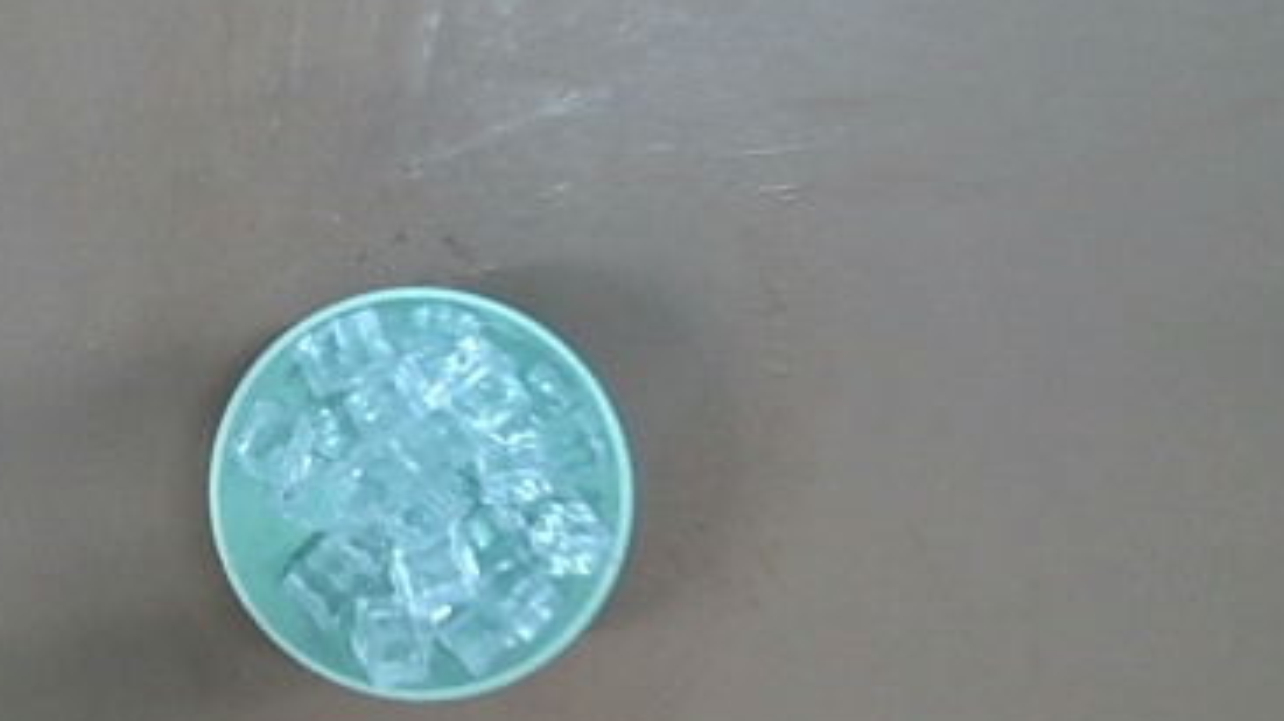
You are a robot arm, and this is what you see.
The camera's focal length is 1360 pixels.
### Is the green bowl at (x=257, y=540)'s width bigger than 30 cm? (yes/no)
No.

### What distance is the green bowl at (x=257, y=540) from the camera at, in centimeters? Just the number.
44.0

